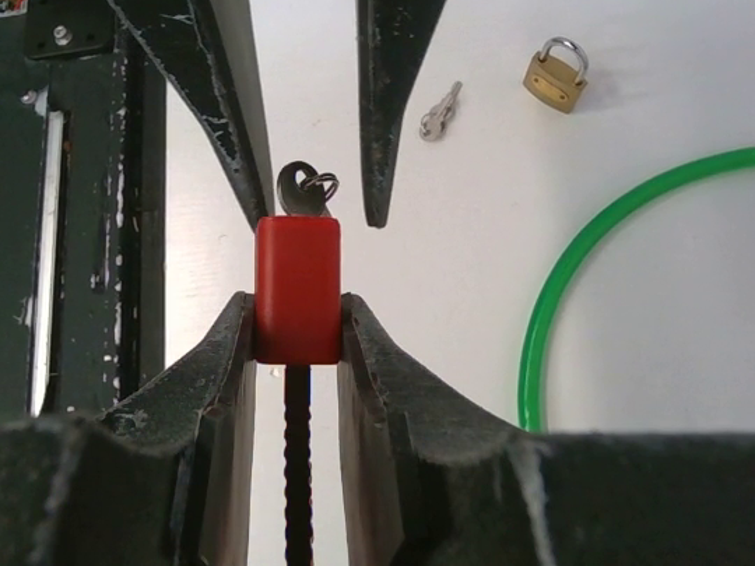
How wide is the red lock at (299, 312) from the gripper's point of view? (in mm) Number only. 17
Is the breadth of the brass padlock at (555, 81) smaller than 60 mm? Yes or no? yes
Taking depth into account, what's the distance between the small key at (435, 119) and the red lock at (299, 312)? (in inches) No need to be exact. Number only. 12
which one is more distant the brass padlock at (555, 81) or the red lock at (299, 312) brass padlock
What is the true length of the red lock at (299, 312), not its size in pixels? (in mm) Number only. 30
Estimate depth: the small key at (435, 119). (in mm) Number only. 399
